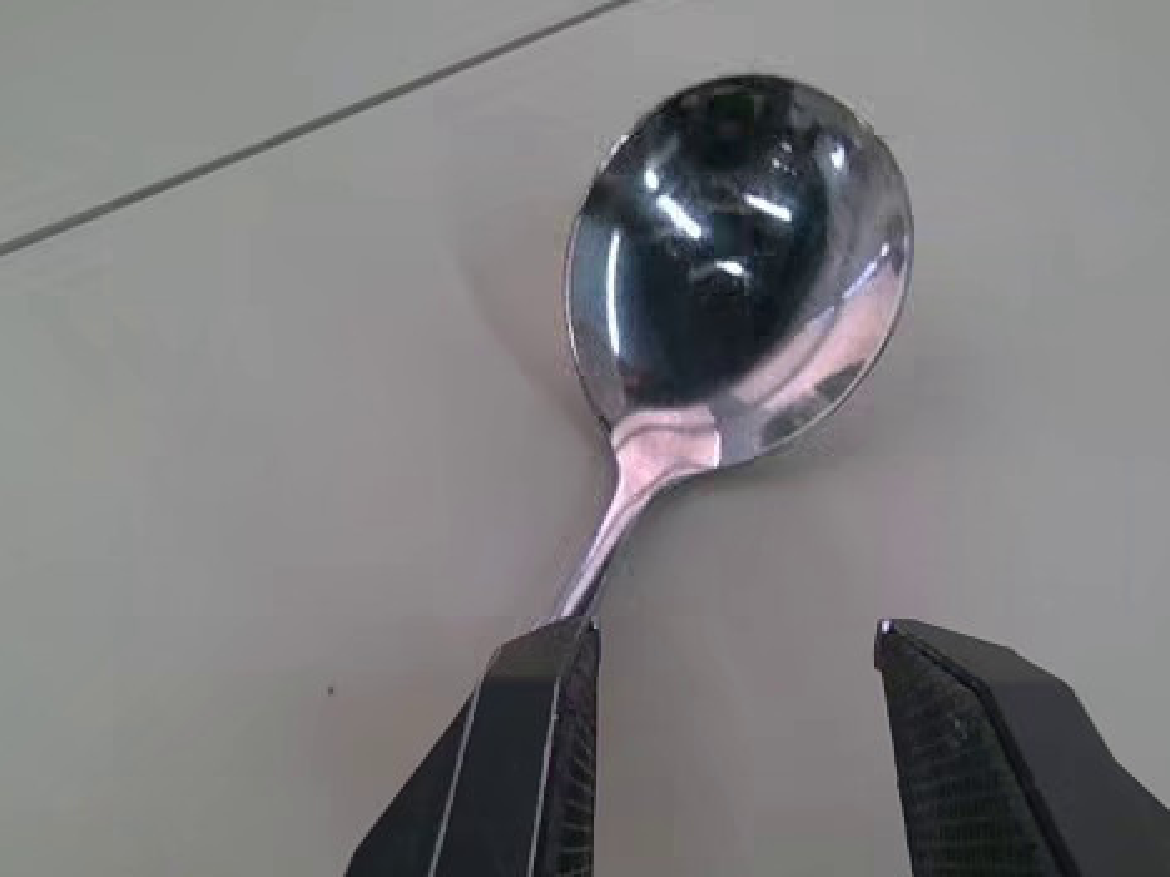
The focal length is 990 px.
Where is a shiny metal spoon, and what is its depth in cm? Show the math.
Location: (740, 236)
Opposite edges: (571, 344), (879, 357)
Apparent size = sqrt((879 - 571)^2 + (357 - 344)^2) = 308 px
Actual size ≈ 3.9 cm
Depth = focal length * actual size / apparent size = 990 * 3.9 / 308 = 12.5 cm
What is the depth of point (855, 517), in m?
0.131
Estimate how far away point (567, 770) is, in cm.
7.2
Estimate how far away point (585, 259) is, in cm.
12.6
